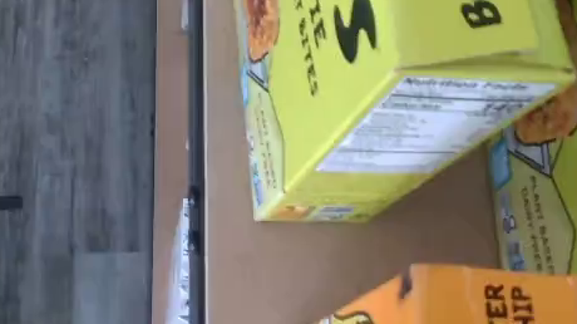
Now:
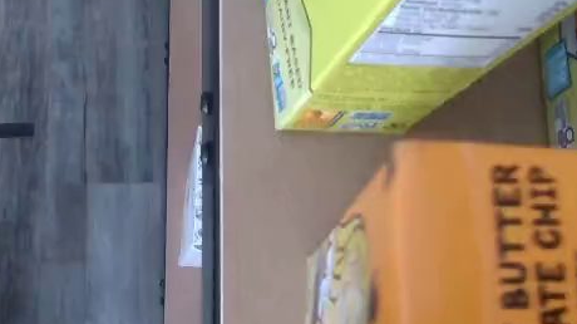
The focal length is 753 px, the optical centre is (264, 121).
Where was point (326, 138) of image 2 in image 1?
[300, 227]
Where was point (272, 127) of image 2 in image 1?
[252, 218]
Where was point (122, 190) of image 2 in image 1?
[108, 260]
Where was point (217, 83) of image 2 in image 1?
[202, 179]
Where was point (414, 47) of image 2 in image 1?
[368, 160]
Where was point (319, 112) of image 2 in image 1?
[292, 207]
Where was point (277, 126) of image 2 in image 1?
[256, 217]
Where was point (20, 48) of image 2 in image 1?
[10, 122]
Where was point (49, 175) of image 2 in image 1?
[37, 246]
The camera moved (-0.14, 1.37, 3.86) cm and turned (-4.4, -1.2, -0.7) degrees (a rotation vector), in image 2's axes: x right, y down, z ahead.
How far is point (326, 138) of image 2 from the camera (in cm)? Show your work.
In image 1: (300, 227)
Lens distortion: small
Corrected for the turn = (300, 227) rotated by (4.4, 1.2, 0.7) degrees = (315, 169)
Shift in y = 169 - 138 = 31 px
Pixels from centre = 169 - 121 = 48 px
Depth = (focal length * move down - pixels from centre * move ahead) / shift = (753 * 1.37 - 48 * 3.86) / 31 = (1031.61 - 185.28) / 31 = 846.33 / 31 = 27.3 cm
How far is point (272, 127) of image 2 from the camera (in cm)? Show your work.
In image 1: (252, 218)
Lens distortion: small
Corrected for the turn = (252, 218) rotated by (4.4, 1.2, 0.7) degrees = (267, 160)
Shift in y = 160 - 127 = 33 px
Pixels from centre = 160 - 121 = 39 px
Depth = (focal length * move down - pixels from centre * move ahead) / shift = (753 * 1.37 - 39 * 3.86) / 33 = (1031.61 - 150.54) / 33 = 881.07 / 33 = 26.7 cm
